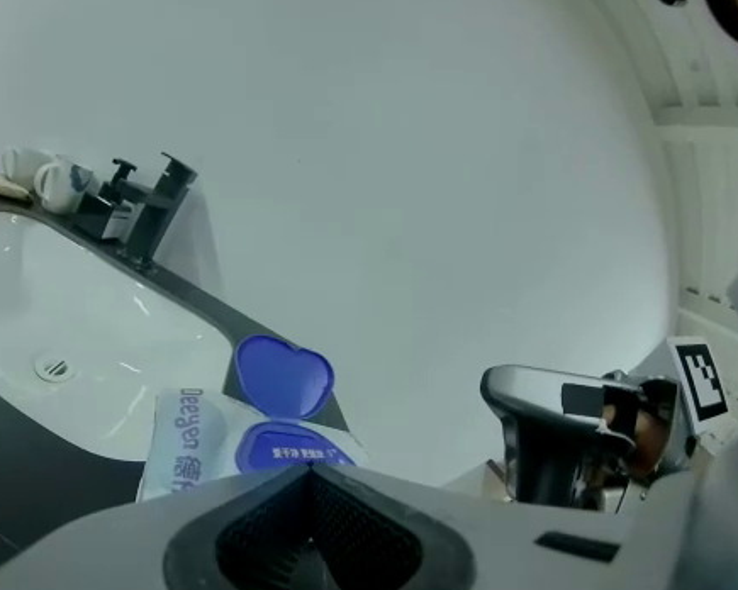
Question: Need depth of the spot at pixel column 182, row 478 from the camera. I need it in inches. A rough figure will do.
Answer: about 4 in

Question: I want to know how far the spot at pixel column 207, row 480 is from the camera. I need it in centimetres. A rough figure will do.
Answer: about 10 cm

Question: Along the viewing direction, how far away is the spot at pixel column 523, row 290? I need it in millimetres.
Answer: about 673 mm

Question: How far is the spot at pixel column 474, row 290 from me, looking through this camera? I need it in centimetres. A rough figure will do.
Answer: about 62 cm

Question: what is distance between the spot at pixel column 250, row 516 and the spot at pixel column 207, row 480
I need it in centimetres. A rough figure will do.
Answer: about 9 cm

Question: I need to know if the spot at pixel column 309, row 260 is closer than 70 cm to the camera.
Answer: yes

